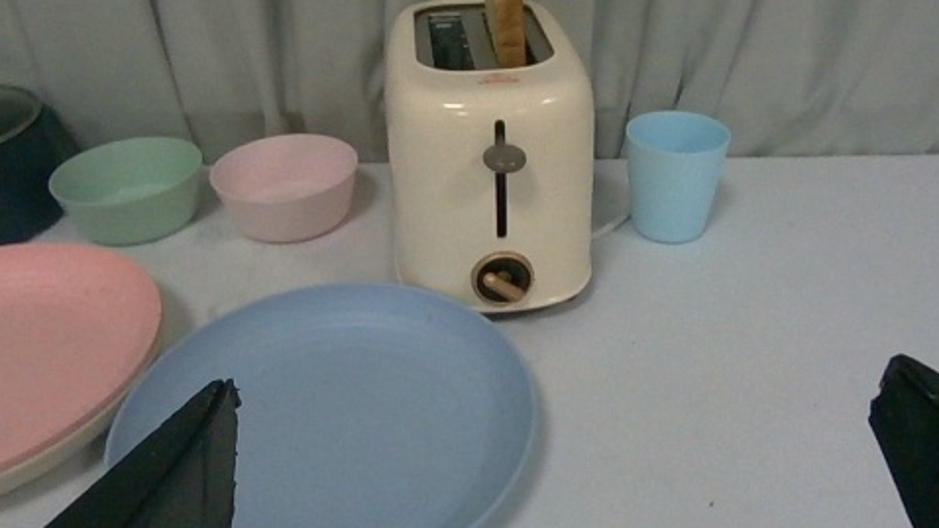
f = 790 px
Am I to the right of the blue plate at pixel (332, 432), meaning I should slide left?
Answer:
yes
How far ahead, along the approach direction, is the blue plate at pixel (332, 432) from the gripper fingers in inches?
Answer:
9 inches
Self-check: in my camera frame, up or down to aim at the blue plate at pixel (332, 432)?
Answer:
down
